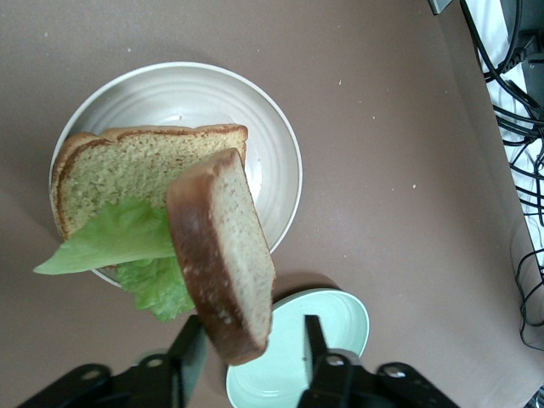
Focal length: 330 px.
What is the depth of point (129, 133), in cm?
22.9
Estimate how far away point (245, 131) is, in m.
0.28
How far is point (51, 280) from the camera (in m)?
0.27
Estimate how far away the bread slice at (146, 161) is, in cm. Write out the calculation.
Actual span ≈ 14.9 cm
Edge pixels: (50, 193), (247, 129)
Span in the image = √((247 - 50)² + (193 - 129)²) = 207 px
Distance = focal length · actual span / span in the image = 330 · 14.9 / 207 = 23.8 cm
